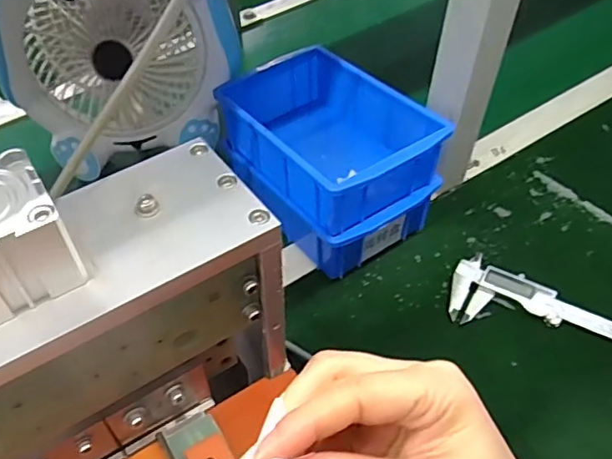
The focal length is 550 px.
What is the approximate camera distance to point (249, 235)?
0.252 m

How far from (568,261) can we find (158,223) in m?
0.441

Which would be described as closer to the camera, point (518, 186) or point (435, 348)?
point (435, 348)

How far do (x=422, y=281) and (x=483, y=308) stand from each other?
0.192ft

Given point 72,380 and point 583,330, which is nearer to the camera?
point 72,380

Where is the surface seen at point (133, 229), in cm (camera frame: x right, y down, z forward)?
(-8.2, 0.0, 25.4)

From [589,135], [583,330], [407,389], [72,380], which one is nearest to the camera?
[407,389]

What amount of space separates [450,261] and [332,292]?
0.390 feet

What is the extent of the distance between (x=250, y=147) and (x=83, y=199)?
0.291 meters

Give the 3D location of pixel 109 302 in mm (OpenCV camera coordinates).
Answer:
(-83, 31, 224)

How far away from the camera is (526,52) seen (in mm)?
1356

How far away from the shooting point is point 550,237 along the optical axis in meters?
0.578

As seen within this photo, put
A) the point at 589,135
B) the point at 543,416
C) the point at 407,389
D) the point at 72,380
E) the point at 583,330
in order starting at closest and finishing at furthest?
the point at 407,389
the point at 72,380
the point at 543,416
the point at 583,330
the point at 589,135

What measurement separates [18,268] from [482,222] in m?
0.481

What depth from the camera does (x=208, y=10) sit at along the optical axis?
21.79 inches

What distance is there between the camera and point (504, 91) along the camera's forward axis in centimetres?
144.5

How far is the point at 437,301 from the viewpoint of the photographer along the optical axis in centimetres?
52.0

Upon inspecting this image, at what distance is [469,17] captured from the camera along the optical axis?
0.481m

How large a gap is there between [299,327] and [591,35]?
105.9 cm

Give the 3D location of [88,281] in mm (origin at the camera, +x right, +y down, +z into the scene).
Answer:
(-96, 23, 232)

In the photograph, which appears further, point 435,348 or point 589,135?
point 589,135

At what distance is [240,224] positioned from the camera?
0.257 metres

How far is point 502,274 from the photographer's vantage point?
0.526 metres
